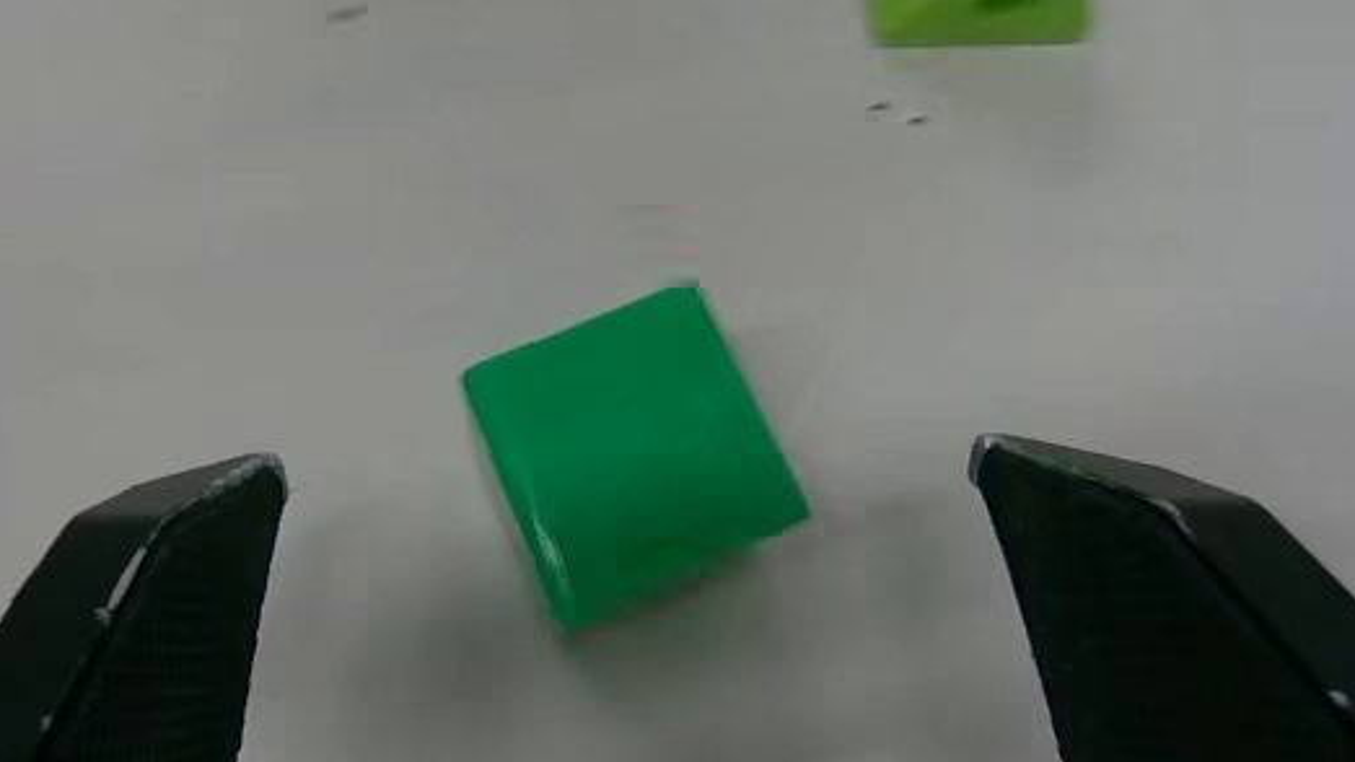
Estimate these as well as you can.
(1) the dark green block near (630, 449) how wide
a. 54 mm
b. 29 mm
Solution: b
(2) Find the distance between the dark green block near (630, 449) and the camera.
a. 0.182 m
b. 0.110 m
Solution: b
